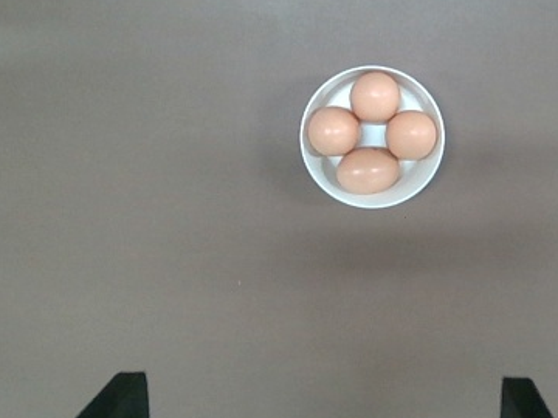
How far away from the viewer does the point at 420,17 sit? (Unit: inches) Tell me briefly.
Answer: 19.5 inches, roughly.
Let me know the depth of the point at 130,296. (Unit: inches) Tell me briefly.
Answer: Estimated at 24.4 inches.
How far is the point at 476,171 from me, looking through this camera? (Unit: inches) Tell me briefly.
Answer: Around 20.6 inches.
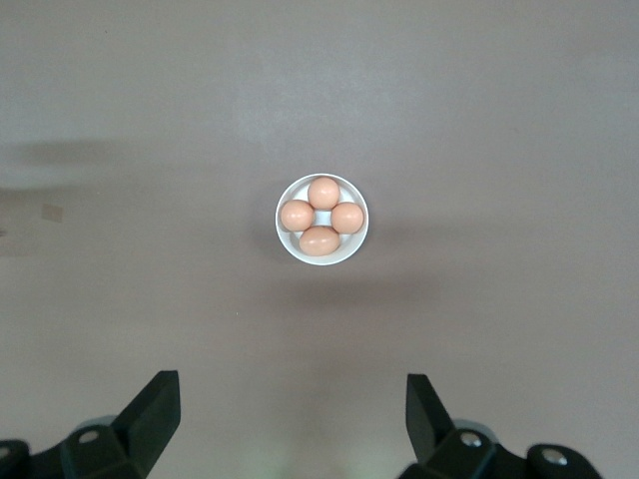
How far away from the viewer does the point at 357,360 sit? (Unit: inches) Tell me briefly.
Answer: 23.1 inches, roughly.
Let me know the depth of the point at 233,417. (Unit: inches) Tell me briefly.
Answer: Estimated at 24.3 inches.
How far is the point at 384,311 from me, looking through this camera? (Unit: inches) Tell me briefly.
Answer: Around 22.4 inches.
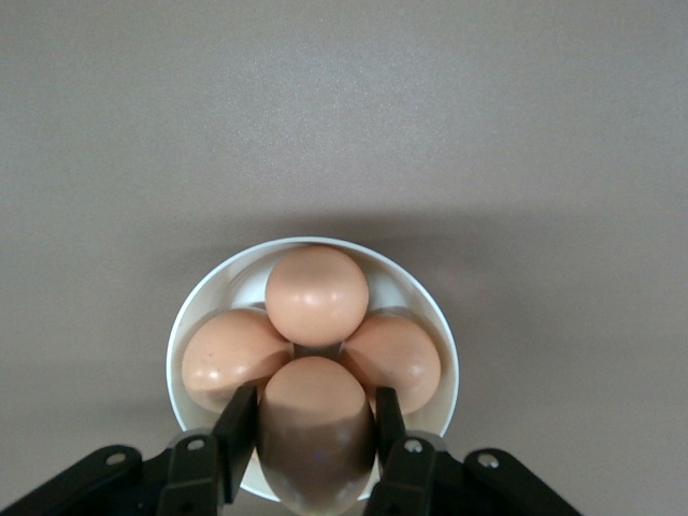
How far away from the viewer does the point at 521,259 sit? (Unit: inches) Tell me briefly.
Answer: 8.0 inches, roughly.
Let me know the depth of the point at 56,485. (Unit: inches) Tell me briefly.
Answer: Estimated at 3.9 inches.
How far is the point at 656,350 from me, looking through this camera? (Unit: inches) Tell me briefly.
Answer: Around 8.3 inches.
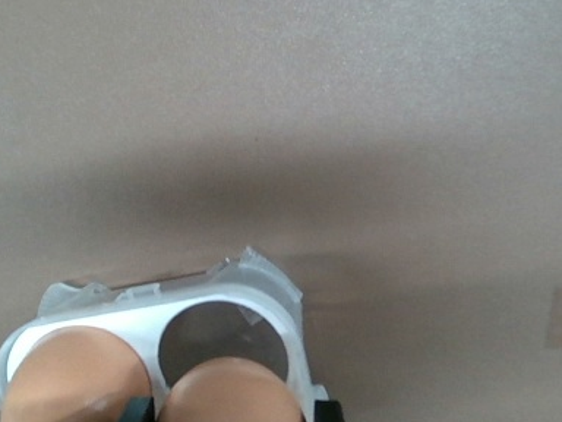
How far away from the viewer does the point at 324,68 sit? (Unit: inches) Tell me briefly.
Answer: 7.4 inches, roughly.
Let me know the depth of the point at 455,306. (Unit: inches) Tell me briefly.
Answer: Estimated at 7.9 inches.
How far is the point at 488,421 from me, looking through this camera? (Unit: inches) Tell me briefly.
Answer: Around 8.1 inches.
